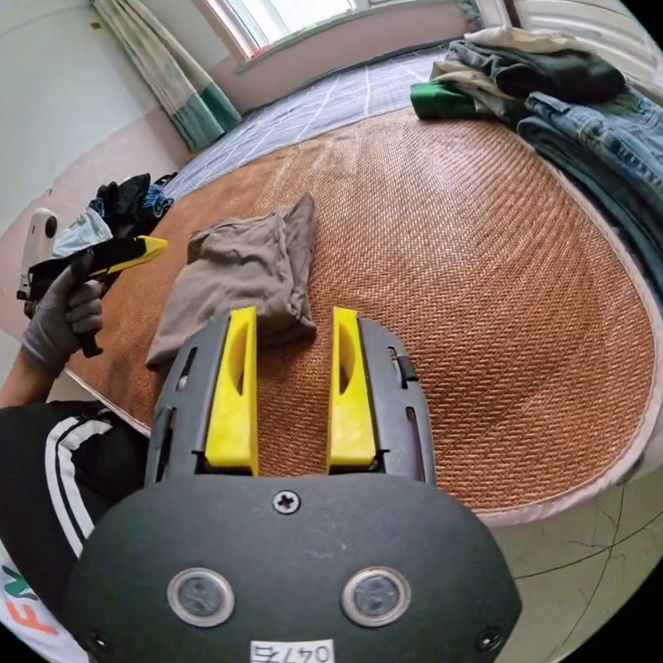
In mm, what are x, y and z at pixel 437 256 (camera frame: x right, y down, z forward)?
(109, -74, 232)

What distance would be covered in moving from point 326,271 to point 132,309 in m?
0.48

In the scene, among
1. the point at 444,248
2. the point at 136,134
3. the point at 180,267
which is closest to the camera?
the point at 444,248

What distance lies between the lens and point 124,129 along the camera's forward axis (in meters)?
1.17

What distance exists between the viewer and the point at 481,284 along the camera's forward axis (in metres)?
0.20

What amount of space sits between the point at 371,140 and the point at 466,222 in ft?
1.20

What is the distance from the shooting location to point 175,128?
1.62m

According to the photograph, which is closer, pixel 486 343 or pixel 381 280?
pixel 486 343

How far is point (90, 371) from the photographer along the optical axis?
1.365 ft

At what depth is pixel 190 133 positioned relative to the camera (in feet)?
5.41

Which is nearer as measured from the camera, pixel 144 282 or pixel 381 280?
pixel 381 280

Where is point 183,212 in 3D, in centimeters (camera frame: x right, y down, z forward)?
(-49.5, -40.5, 67.6)

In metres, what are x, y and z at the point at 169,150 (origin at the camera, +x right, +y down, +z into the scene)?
(-1.527, -1.754, 1.644)

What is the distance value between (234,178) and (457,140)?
64.4 centimetres

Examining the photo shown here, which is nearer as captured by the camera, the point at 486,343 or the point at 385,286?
the point at 486,343

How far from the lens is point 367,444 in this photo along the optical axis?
2.62 inches

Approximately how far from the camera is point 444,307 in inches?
7.96

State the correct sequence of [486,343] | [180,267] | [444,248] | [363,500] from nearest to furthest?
1. [363,500]
2. [486,343]
3. [444,248]
4. [180,267]

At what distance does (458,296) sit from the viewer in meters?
0.20

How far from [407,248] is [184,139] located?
277.3 centimetres

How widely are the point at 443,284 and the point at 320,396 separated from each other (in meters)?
0.15

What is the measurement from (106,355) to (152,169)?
217.0 centimetres

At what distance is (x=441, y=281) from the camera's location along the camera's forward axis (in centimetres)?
21.6
